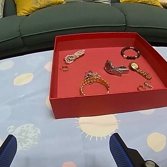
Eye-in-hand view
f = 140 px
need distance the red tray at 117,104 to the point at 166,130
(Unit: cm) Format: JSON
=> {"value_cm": 10.0}
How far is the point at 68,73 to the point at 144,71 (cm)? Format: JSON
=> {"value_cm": 18.2}
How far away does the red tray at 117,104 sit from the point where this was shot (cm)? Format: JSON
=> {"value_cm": 21.2}
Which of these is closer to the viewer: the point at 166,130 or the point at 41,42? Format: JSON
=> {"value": "point at 166,130"}
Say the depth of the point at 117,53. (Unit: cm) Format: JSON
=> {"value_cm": 38.2}
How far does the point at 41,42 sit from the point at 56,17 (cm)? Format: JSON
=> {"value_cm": 20.7}
